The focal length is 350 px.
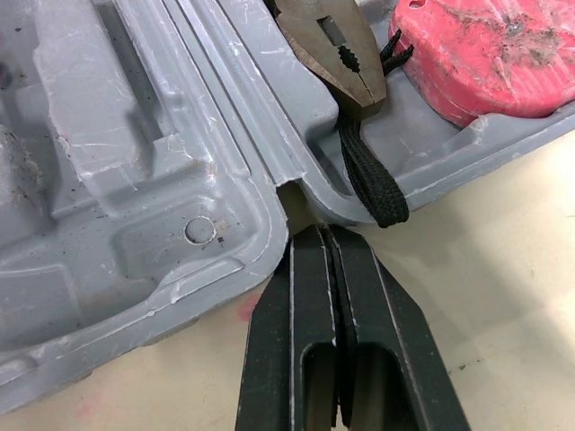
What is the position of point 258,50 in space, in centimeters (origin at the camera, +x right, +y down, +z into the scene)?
(-0.8, -4.9, 10.2)

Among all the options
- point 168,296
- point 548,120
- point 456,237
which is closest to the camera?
point 168,296

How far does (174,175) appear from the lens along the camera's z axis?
0.309 ft

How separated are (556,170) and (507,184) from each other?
0.075ft

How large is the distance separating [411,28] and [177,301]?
0.101 metres

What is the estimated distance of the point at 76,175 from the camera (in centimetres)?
9.5

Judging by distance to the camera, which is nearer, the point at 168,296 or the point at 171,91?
the point at 168,296

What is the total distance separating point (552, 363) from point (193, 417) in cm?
10.5

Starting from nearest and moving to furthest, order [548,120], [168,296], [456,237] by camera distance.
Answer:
[168,296] < [548,120] < [456,237]

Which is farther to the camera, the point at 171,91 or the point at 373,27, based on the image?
the point at 373,27

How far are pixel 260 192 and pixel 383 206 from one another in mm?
29

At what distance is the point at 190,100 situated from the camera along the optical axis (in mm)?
96

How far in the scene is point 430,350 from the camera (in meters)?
0.057

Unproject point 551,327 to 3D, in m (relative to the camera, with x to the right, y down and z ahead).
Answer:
(0.083, 0.034, 0.108)

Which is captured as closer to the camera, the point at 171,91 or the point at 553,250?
the point at 171,91

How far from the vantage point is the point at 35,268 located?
88 millimetres

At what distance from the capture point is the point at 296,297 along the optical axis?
6.6cm

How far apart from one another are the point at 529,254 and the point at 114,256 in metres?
0.129

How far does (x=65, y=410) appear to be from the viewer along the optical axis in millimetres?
89

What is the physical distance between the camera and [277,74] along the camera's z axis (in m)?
0.099

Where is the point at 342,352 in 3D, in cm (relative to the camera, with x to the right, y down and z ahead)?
(1.0, 2.3, 6.1)

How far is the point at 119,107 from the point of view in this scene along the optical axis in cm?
9.3

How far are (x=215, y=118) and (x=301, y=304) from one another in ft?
0.175
